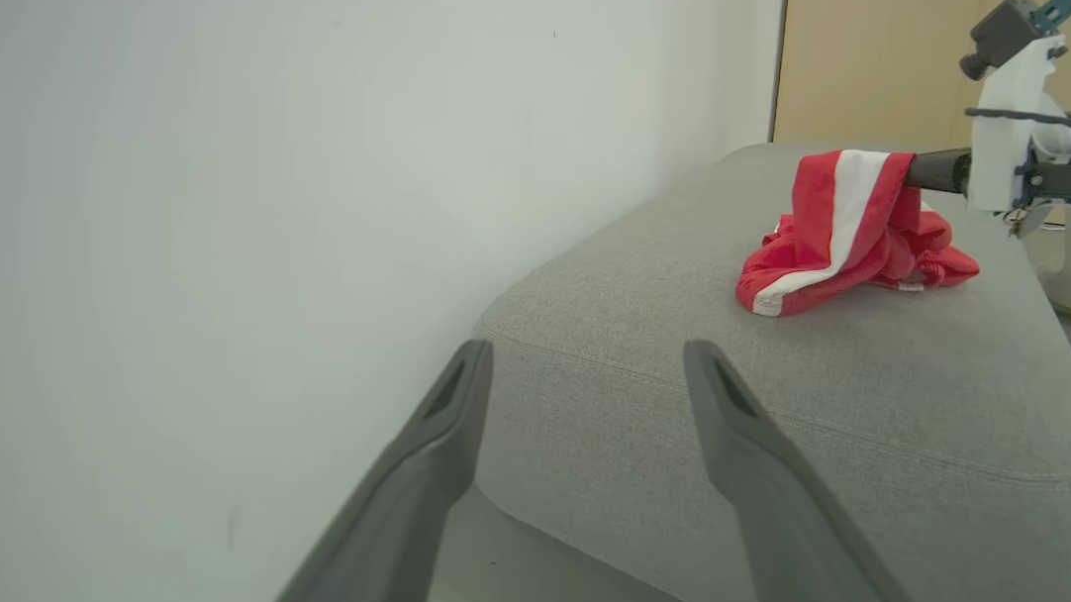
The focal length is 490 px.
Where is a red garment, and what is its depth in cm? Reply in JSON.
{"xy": [856, 236], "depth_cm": 36.2}
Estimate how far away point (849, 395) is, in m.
0.34
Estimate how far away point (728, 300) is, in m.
0.44
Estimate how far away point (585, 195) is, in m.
0.82
